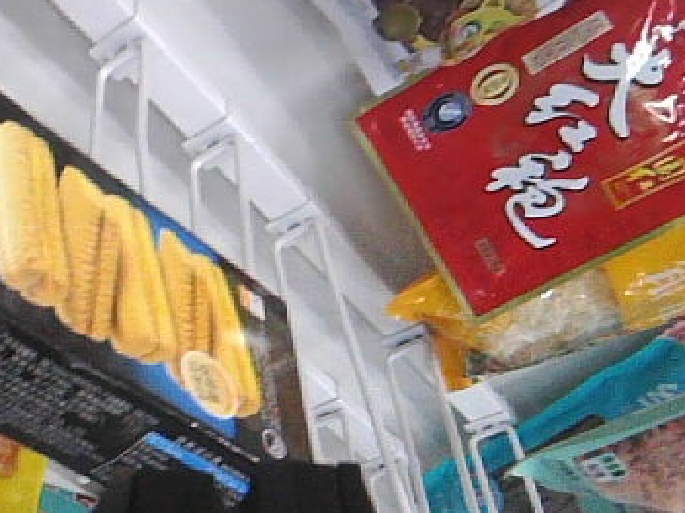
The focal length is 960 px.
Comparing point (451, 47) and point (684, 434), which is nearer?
point (684, 434)

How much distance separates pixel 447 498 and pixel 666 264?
317mm

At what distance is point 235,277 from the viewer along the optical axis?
325 millimetres

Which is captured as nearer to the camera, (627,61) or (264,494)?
(264,494)

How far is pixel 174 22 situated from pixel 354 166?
0.155m

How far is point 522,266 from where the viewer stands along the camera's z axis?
1.926ft

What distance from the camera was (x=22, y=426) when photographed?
0.780 ft

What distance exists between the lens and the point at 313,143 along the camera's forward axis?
2.031ft

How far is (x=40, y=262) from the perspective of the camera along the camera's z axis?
9.39 inches

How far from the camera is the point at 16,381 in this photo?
225 millimetres

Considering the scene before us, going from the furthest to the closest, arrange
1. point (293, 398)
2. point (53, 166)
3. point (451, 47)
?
point (451, 47), point (293, 398), point (53, 166)

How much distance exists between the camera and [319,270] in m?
0.695

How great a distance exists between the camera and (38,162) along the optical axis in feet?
0.867

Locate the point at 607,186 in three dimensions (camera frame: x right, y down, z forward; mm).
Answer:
(147, -39, 565)

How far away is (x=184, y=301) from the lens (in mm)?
286

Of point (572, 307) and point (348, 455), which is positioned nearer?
point (572, 307)

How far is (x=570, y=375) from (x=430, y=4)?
1.330 feet

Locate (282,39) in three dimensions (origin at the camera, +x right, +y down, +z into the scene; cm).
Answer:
(-3.5, -12.6, 56.6)

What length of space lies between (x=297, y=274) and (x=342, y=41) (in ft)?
0.637

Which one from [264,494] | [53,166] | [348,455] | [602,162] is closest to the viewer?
[264,494]

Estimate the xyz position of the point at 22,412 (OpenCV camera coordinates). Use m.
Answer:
(-0.079, 0.039, 0.233)

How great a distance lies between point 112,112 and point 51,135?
313mm

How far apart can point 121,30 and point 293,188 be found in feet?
0.500
